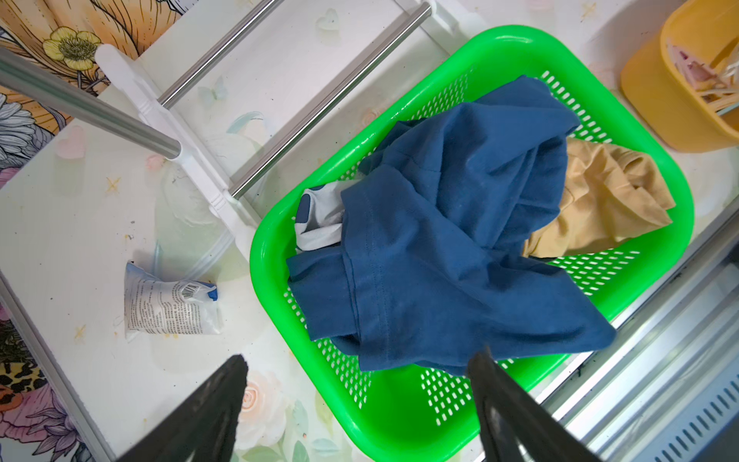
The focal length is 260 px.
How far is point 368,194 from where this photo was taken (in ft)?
0.751

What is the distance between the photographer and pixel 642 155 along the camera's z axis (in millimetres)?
234

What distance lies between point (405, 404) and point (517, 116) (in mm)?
269

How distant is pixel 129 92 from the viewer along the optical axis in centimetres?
34.0

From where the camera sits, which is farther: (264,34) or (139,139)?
(264,34)

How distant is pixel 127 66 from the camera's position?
1.133 feet

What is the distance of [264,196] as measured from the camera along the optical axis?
0.362m

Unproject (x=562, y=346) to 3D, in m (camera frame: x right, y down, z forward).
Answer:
(0.140, 0.080, 0.180)

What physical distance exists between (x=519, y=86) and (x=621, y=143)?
132mm

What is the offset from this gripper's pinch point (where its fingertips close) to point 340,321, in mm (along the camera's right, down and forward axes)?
(-20, 33, 143)

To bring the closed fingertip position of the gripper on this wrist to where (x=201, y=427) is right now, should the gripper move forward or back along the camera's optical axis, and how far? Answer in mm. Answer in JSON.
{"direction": "back", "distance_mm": 32}

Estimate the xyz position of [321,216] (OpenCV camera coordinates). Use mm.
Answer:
(-39, -6, 250)

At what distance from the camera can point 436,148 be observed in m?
0.197

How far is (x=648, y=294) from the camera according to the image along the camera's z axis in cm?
32.2

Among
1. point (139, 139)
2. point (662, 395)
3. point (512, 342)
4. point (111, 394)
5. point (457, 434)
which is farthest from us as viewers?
point (111, 394)

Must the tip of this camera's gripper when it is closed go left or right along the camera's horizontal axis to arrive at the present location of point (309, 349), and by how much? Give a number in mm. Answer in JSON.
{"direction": "left", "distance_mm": 50}

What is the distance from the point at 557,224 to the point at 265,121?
37.8 cm

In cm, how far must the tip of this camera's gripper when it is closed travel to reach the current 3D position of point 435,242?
12.1

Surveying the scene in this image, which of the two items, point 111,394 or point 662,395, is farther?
point 111,394

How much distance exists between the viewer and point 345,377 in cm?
25.8

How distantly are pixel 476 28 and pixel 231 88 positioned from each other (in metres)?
0.340

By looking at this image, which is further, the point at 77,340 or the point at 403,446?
the point at 77,340

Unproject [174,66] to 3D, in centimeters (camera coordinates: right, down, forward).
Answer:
(-28.3, -22.2, 39.2)

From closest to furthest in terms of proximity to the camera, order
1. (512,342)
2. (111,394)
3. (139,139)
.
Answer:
(512,342)
(139,139)
(111,394)

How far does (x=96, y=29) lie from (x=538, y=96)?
0.551 metres

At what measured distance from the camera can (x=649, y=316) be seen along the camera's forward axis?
0.317 m

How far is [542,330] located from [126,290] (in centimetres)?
45.5
